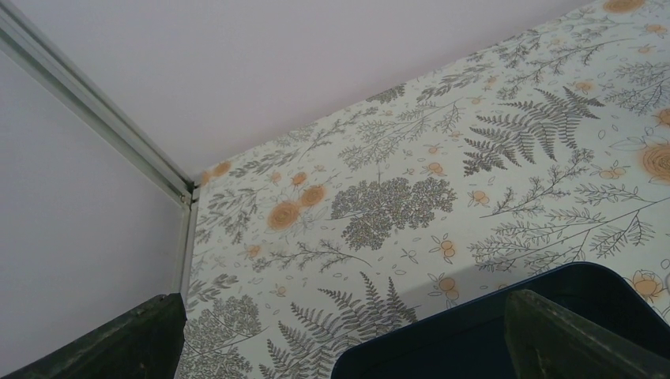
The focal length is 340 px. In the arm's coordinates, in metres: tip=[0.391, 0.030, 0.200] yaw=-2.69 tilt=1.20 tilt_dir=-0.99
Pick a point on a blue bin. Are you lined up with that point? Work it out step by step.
Blue bin: pixel (451, 340)
Where the gripper would land, going straight down: below the image
Offset right in the image ≈ 0.020 m
Offset up in the image ≈ 0.048 m
Image right, in the arm's axes = (cos(yaw), sin(yaw)) = (cos(-2.69), sin(-2.69)) = (-0.900, -0.436)
Image up, in the arm's axes = (-sin(yaw), cos(yaw)) = (0.436, -0.900)
Move = offset right × image right + offset up × image up = 0.020 × (-0.900, -0.436) + 0.048 × (0.436, -0.900) = (0.003, -0.052) m
New position = tip + move = (0.391, 0.030) + (0.003, -0.052) = (0.394, -0.022) m
Distance to move = √(0.003² + (-0.052)²) = 0.052 m
Lined up (within 0.02 m)? 0.052 ≥ 0.02, so no
